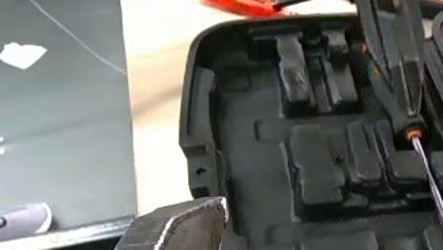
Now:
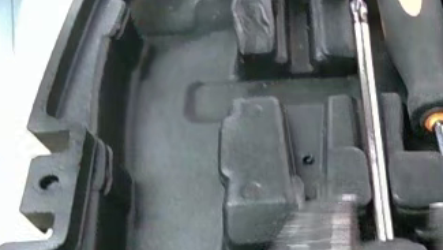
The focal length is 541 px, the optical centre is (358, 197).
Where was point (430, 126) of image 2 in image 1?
[408, 137]
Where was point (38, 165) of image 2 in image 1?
[193, 163]
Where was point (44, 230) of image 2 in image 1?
[197, 200]
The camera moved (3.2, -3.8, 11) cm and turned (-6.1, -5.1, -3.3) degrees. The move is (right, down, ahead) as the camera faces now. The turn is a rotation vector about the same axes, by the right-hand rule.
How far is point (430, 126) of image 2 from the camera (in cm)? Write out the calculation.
In image 1: (408, 137)
Lens distortion: small
Without the rotation = (408, 137) rotated by (6.1, 5.1, 3.3) degrees = (464, 81)
Disparity in y = 81 − 126 = -45 px
Pixels from centre = 81 − 197 = -116 px
Depth = (focal length × move down − pixels from centre × move ahead) / disparity = (541 × (-3.8) − (-116) × 11) / (-45) = (-2055.8 − (-1276)) / (-45) = -779.8 / (-45) = 17.3 cm
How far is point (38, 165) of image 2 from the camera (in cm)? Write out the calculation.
In image 1: (193, 163)
Lens distortion: small
Without the rotation = (193, 163) rotated by (6.1, 5.1, 3.3) degrees = (246, 98)
Disparity in x = 246 − 38 = 208 px
Pixels from centre = 246 − 358 = -112 px
Depth = (focal length × move right − pixels from centre × move ahead) / disparity = (541 × 3.2 − (-112) × 11) / 208 = (1731.2 − (-1232)) / 208 = 2963.2 / 208 = 14.2 cm
